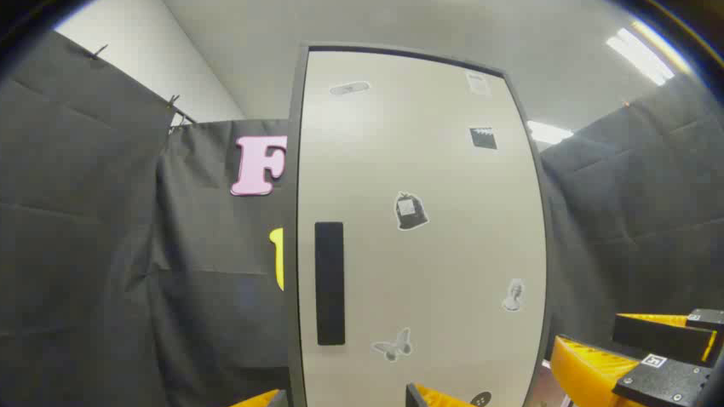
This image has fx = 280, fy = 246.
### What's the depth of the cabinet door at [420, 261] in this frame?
24.3cm

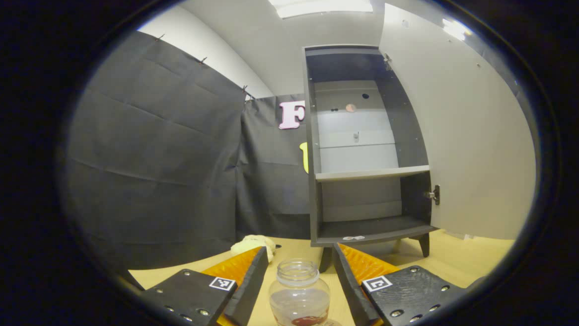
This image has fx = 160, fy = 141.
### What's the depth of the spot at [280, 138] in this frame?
120.0cm

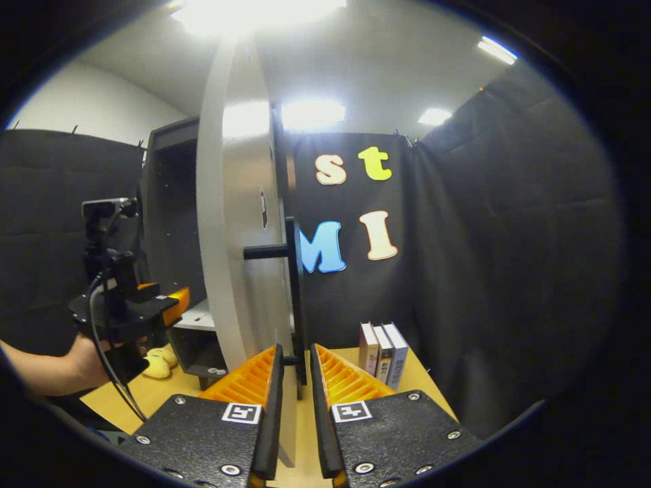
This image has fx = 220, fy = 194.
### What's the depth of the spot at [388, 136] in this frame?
132.5cm

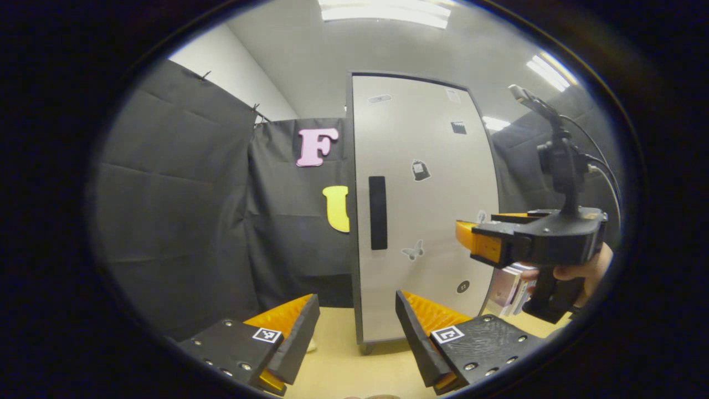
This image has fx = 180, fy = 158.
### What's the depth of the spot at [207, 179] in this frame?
73.2cm

